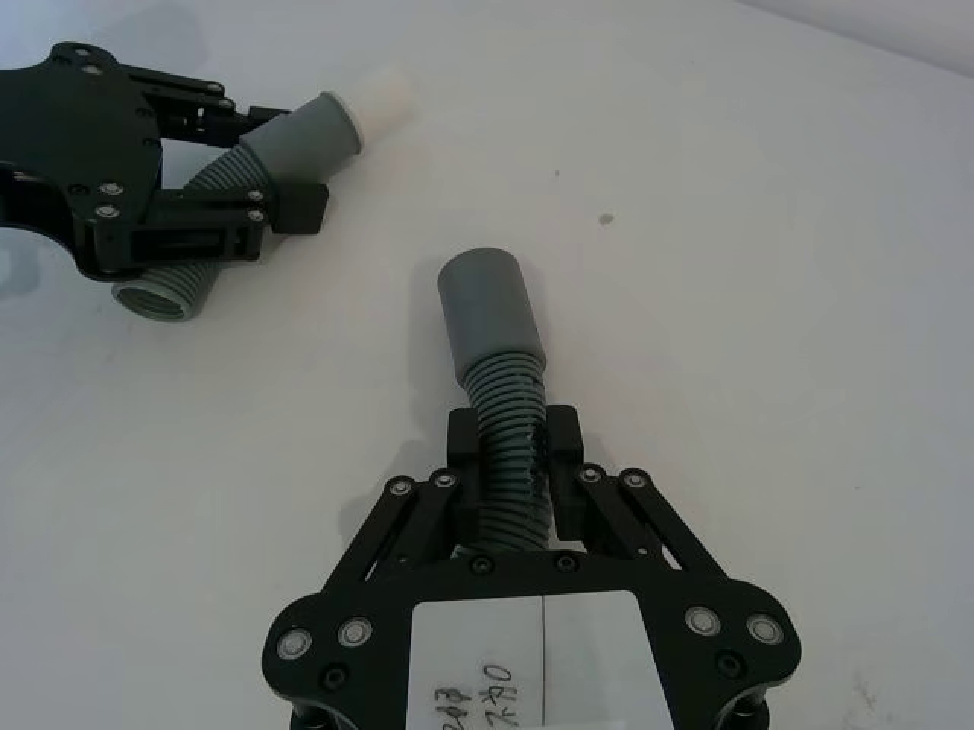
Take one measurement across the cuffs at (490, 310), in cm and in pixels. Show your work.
Physical size ≈ 2.6 cm
Endpoints: (444, 321), (529, 302)
Apparent size = √((529 - 444)² + (321 - 302)²) = 87 px
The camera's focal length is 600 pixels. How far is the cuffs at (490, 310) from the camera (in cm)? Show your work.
Distance from the camera = focal length · physical size / apparent size = 600 · 2.6 / 87 = 17.9 cm
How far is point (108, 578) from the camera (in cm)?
16.3
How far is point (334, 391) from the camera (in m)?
0.18
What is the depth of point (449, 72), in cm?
21.8
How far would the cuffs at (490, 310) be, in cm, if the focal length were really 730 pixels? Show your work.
Distance from the camera = focal length · physical size / apparent size = 730 · 2.6 / 87 = 21.8 cm
